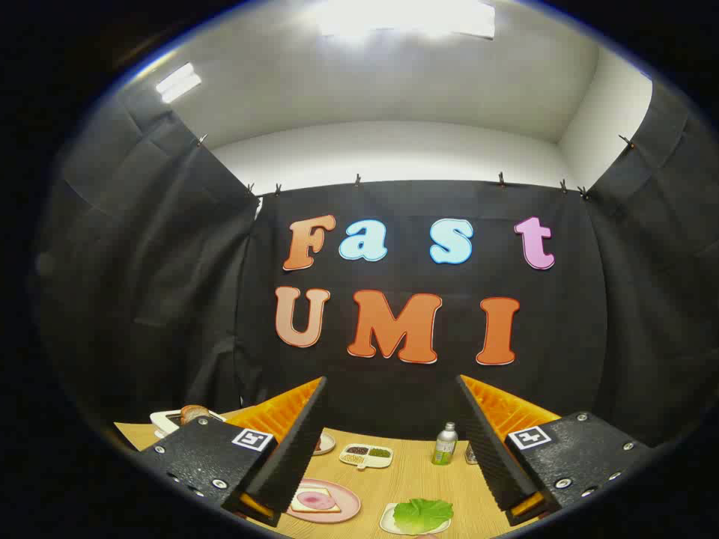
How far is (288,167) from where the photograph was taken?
2.230 meters

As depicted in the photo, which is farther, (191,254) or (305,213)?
(305,213)

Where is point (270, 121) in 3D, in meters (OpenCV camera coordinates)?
(-1.162, -2.050, 2.331)

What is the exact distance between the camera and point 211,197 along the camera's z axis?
3.872ft

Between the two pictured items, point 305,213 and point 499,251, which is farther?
point 305,213

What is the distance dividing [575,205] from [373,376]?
151.4 centimetres

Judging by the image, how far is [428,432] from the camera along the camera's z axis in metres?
0.748

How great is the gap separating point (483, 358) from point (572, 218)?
39.37 inches

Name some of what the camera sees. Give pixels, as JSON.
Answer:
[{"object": "small white tray", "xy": [389, 519]}, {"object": "toaster", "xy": [171, 421]}, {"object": "pink plate", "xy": [350, 507]}, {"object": "wooden table", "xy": [419, 479]}]

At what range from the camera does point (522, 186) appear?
1126mm

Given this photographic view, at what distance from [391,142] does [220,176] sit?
1.641m

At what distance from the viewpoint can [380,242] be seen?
1.148m

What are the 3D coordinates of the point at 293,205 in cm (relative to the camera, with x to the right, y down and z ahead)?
(-43.4, -46.8, 149.6)

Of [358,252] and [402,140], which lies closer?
[358,252]

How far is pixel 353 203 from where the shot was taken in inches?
52.35

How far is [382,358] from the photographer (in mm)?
929

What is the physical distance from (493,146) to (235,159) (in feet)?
9.835

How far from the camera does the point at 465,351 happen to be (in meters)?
0.836
